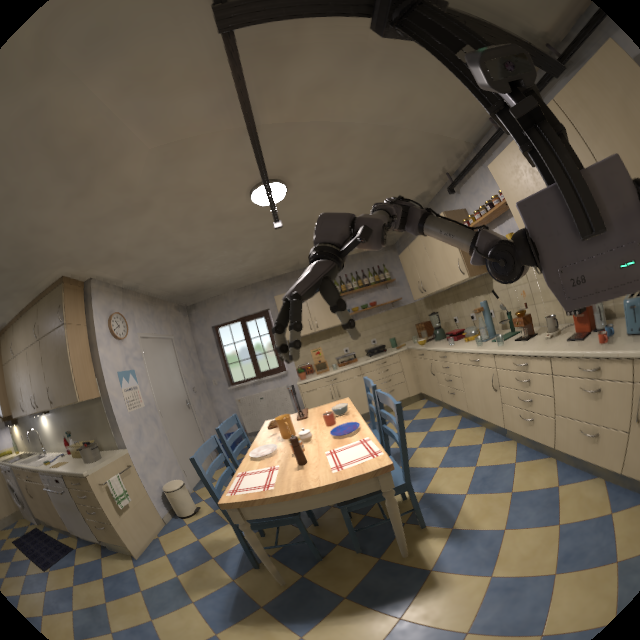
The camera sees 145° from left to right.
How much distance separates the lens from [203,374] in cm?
396.7

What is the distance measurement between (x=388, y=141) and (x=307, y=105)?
0.745m

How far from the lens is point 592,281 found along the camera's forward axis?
27.7 centimetres

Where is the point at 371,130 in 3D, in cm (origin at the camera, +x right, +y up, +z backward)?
(34.5, 127.0, -133.9)

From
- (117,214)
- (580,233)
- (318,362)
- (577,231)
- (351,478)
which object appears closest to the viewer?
(580,233)

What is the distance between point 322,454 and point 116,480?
1.779 m

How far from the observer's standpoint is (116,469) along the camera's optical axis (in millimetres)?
1406

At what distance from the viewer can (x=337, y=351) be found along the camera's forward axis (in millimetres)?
4072

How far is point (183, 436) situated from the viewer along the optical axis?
2727mm

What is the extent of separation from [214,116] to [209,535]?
2.965 meters

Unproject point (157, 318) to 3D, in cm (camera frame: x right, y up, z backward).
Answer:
(-224.8, 2.1, -300.2)

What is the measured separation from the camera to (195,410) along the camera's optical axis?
10.768 ft

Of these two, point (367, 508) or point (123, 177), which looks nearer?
point (123, 177)

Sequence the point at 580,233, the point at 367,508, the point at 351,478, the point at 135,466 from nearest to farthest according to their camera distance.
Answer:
the point at 580,233, the point at 351,478, the point at 367,508, the point at 135,466

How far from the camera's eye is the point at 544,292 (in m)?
1.482

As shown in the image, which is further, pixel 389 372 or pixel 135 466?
pixel 389 372

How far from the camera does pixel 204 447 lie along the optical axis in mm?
1325

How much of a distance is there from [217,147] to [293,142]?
1.555 ft

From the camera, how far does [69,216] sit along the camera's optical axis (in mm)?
974

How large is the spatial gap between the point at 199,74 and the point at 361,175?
1.550 meters

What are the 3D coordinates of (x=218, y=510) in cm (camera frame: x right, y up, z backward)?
(-101.3, -190.2, -187.9)

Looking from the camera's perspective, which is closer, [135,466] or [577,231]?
[577,231]

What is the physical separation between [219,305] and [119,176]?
10.521 feet
